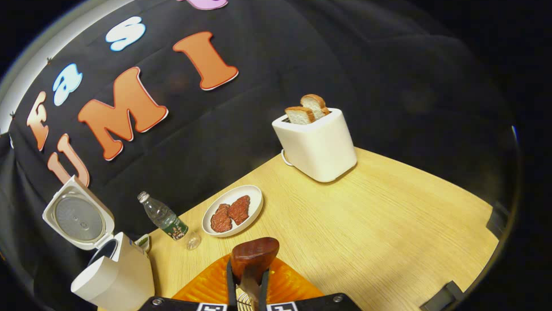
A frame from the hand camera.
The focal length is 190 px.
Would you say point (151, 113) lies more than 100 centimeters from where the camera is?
no
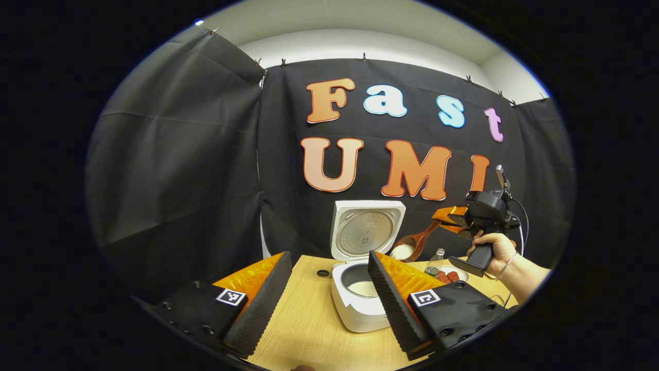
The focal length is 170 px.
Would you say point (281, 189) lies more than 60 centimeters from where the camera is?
yes
